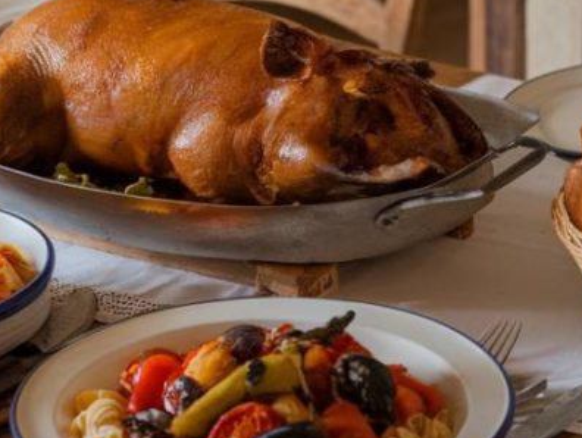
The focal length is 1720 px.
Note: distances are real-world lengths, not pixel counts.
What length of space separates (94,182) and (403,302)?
0.28 metres

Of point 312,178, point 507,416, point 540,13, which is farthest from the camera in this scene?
point 540,13

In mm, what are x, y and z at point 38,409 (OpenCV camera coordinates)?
(-154, 116, 1056)

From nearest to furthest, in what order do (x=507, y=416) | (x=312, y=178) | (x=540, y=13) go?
(x=507, y=416)
(x=312, y=178)
(x=540, y=13)

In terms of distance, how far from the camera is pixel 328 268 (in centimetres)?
130

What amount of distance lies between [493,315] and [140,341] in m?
0.29

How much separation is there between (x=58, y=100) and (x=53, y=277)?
0.15m

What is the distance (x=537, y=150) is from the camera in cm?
135

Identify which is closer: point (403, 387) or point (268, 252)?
point (403, 387)

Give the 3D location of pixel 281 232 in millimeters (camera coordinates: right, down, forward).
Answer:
(-7, 10, 1262)

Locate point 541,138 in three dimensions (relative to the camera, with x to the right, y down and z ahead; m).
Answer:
(0.23, -0.07, 1.56)

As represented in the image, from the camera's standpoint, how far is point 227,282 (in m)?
1.33

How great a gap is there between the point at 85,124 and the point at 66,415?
373 mm

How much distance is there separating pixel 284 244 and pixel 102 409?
0.27m

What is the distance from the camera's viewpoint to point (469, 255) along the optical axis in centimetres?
138

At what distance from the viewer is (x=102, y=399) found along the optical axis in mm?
1067

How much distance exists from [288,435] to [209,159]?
0.37 meters

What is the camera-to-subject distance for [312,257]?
129 centimetres

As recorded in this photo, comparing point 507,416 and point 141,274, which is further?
point 141,274

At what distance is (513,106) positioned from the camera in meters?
1.44

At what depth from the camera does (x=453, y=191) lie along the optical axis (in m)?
1.26

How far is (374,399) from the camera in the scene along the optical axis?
3.36ft
